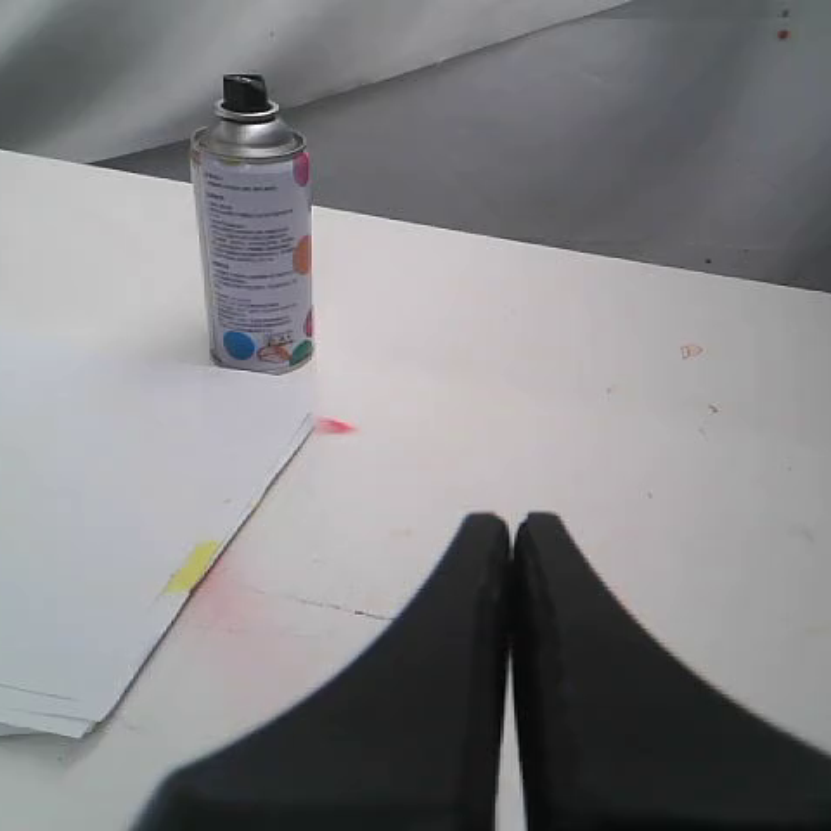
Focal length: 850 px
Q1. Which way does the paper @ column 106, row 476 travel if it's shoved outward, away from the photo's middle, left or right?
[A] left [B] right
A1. [A]

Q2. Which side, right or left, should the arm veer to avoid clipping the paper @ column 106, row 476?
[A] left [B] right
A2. [B]

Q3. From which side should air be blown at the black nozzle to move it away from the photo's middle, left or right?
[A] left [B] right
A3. [B]

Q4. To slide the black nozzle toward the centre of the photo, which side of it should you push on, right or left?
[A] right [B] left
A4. [B]

